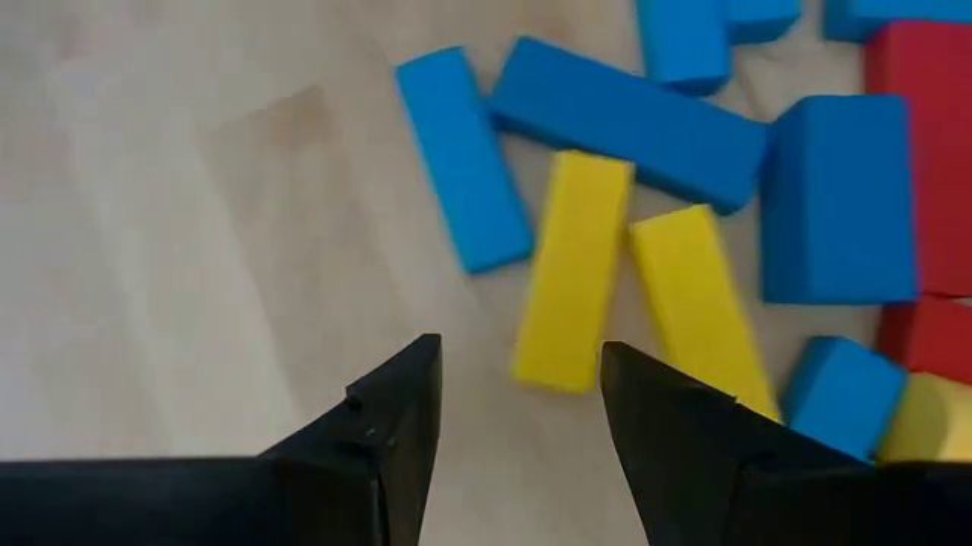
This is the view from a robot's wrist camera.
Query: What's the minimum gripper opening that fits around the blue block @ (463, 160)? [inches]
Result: 1 in
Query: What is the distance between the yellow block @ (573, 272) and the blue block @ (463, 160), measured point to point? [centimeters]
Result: 5 cm
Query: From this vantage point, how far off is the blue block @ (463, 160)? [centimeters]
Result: 16 cm
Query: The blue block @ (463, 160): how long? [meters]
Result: 0.08 m
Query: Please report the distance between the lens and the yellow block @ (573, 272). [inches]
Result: 6 in
